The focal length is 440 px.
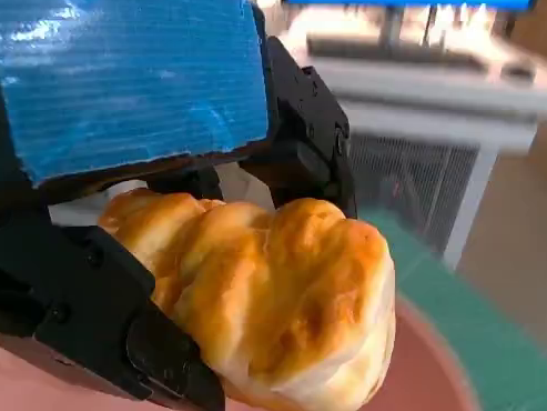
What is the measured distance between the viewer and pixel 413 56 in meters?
1.02

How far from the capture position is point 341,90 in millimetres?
946

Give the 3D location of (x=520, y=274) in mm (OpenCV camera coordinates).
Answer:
(924, 259, 1614)

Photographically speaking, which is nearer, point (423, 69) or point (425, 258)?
point (425, 258)

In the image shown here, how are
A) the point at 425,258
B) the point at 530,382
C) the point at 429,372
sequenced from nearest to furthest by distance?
the point at 429,372, the point at 530,382, the point at 425,258

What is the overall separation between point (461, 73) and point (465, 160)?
35.9 centimetres

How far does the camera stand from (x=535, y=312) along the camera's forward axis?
1.43m

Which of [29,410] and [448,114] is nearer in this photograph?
[29,410]

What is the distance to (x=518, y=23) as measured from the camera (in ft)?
10.80

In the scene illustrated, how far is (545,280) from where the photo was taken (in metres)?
1.60

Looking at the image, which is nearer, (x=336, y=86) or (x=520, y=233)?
(x=336, y=86)

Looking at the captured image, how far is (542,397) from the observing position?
27.9 cm

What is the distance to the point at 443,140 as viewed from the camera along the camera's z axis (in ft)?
3.22

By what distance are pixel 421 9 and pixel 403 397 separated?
1.12m

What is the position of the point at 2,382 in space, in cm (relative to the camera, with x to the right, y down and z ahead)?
(-10.7, 7.0, 16.7)

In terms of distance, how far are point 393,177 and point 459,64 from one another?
356 millimetres

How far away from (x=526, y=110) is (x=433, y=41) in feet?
1.11

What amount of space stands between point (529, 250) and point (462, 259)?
0.33m

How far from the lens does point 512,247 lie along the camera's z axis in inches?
70.09

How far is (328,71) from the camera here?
922mm

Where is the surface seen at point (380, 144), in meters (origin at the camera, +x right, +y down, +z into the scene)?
(0.286, -0.162, 1.179)

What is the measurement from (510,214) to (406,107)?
1.36 metres

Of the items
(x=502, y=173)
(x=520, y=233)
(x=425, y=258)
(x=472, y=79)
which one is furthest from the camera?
(x=502, y=173)
